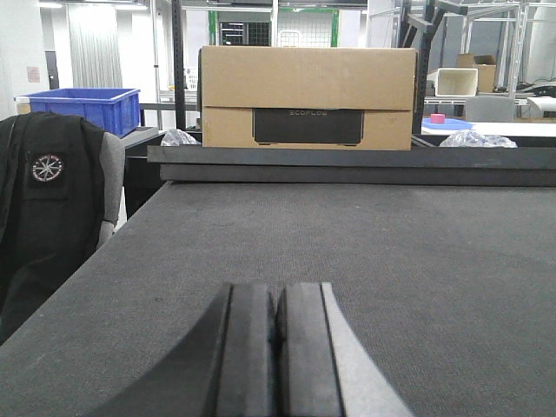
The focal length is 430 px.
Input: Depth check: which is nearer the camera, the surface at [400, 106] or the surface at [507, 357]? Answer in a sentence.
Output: Weighing the surface at [400, 106] against the surface at [507, 357] for camera distance, the nearer is the surface at [507, 357].
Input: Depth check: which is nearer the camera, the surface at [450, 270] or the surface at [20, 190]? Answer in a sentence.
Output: Weighing the surface at [450, 270] against the surface at [20, 190] for camera distance, the nearer is the surface at [450, 270].
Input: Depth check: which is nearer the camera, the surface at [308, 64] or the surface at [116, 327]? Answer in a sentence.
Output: Weighing the surface at [308, 64] against the surface at [116, 327] for camera distance, the nearer is the surface at [116, 327].
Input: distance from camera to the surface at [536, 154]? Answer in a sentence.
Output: The image puts the surface at [536, 154] at a depth of 91.7 centimetres.
